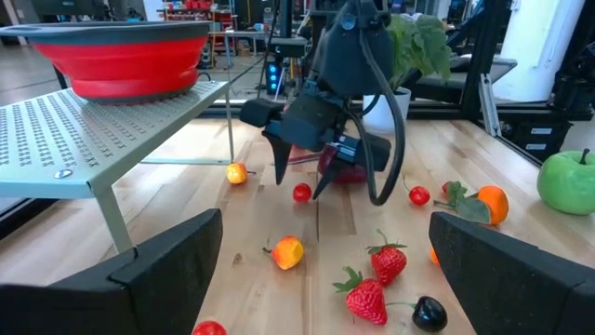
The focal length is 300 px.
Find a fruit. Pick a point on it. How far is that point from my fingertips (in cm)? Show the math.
Where the fingertips would meet: pixel (328, 222), depth: about 11.0 cm
Fruit: pixel (567, 173), depth: about 37.0 cm
Forward = object depth - fingertip depth = 37.0 - 11.0 = 26.0 cm
Right of the fingertips: about 32.2 cm
Down from the fingertips: about -1.5 cm
Distance = sqrt(forward^2 + right^2 + down^2) = sqrt(26.0^2 + 32.2^2 + (-1.5)^2) = 41.4 cm
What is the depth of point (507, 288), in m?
0.073
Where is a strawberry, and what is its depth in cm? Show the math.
Pixel: (366, 306)
Edges: (354, 313), (372, 279)
Span in the image = sqrt((372 - 354)^2 + (313 - 279)^2) = 38 px
Physical span: about 3.0 cm
Distance = focal length * physical span / span in the image = 300 * 3.0 / 38 = 23.7 cm
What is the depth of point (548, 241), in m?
0.340
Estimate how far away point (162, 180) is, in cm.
46.7
